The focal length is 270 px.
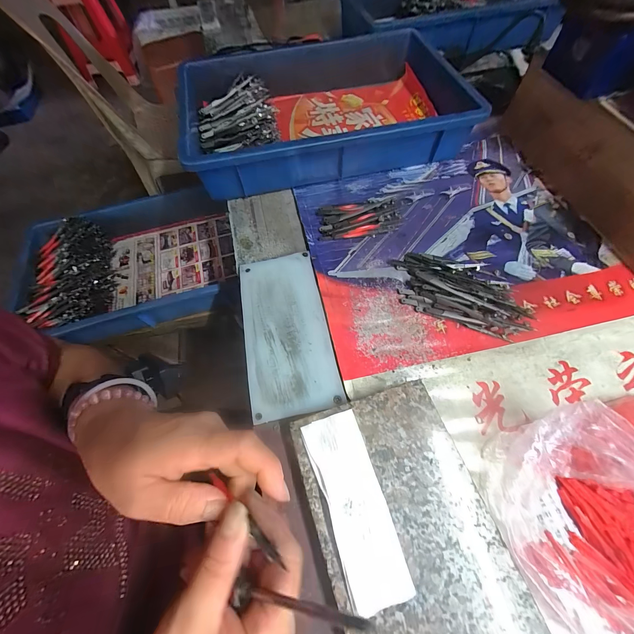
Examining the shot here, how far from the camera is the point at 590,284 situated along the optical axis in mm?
333

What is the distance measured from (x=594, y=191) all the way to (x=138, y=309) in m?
0.699

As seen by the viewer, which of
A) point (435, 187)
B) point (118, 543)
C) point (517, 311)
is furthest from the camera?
point (435, 187)

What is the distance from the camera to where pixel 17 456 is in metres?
0.196

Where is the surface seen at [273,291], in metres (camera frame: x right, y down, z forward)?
(-0.054, -0.031, 0.336)

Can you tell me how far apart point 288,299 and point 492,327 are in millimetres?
232

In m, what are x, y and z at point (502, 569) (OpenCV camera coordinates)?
(0.135, 0.184, 0.199)

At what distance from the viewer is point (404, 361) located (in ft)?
0.969

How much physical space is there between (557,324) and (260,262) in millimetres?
360

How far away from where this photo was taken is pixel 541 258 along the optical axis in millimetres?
353

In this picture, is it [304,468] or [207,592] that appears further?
[304,468]

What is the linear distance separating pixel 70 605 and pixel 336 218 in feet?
1.437

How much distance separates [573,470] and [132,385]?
1.299 feet

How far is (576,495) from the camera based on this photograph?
0.232 m

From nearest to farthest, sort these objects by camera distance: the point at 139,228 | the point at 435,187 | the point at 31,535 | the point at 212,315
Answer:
the point at 31,535 < the point at 435,187 < the point at 212,315 < the point at 139,228

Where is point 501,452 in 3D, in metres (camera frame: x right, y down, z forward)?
(0.172, 0.126, 0.255)

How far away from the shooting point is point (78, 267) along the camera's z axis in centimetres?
51.4

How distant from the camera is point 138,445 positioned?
0.557 feet

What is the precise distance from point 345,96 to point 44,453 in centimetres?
67.4

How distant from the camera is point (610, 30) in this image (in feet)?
0.964

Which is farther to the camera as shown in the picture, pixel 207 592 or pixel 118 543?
pixel 118 543

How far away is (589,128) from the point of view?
349mm

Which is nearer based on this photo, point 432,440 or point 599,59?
point 432,440
